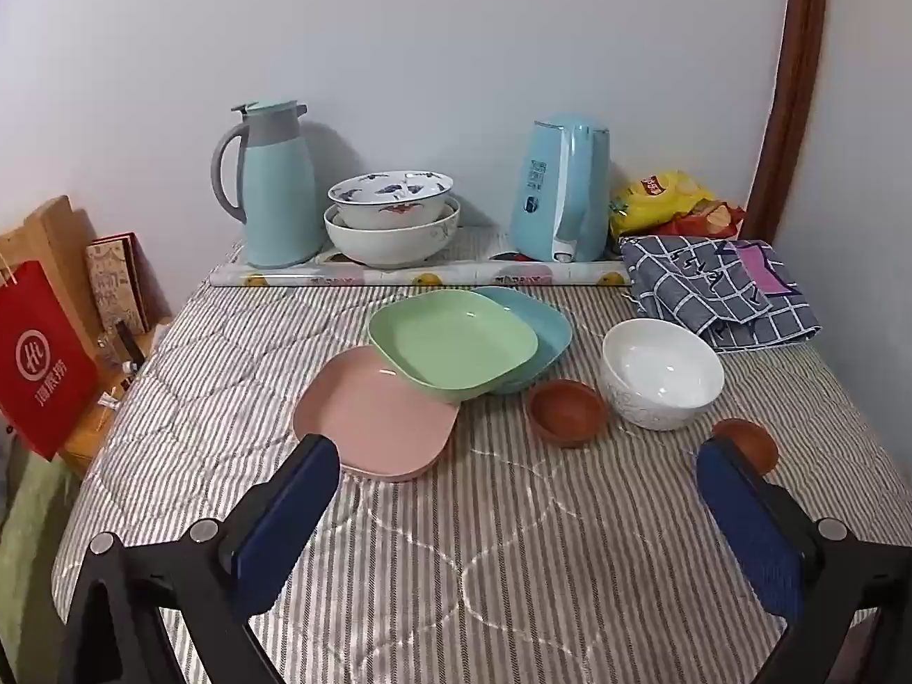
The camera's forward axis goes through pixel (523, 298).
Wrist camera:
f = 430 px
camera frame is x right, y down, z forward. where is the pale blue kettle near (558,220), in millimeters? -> 52, -127, 556
